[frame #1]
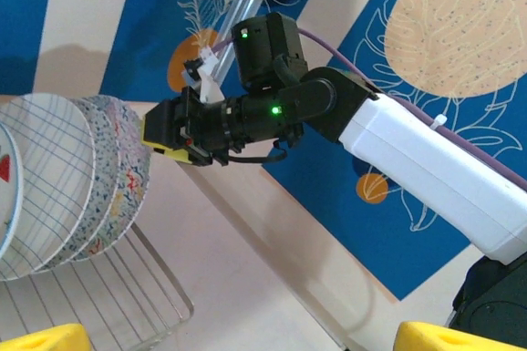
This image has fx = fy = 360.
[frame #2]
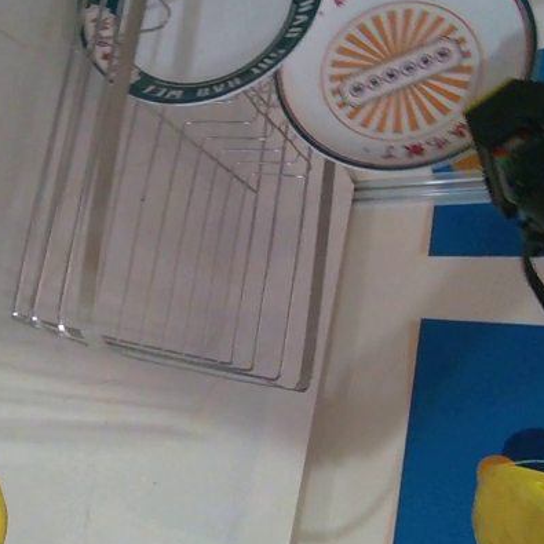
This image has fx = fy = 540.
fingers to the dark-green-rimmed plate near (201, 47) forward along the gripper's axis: 36.0 cm
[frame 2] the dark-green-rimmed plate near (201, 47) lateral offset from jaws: 2.4 cm to the left
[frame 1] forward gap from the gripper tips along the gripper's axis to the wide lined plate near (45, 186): 34.9 cm
